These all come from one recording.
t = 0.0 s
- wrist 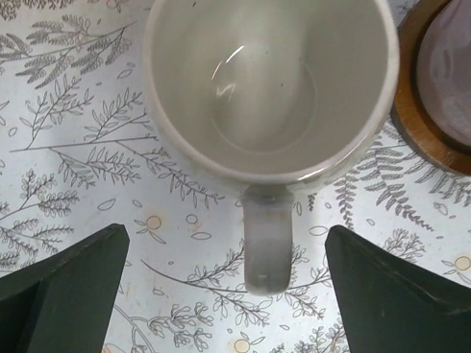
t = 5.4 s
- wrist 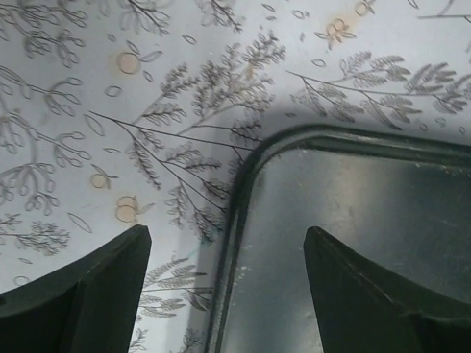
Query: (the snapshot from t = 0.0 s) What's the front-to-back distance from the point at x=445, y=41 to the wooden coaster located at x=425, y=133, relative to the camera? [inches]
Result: by 1.4in
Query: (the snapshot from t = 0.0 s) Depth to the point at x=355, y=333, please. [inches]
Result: Looks like 4.6in.
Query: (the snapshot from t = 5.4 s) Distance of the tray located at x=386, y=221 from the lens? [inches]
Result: Its depth is about 8.3in.
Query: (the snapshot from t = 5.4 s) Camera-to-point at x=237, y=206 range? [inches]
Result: I'd estimate 7.4in.
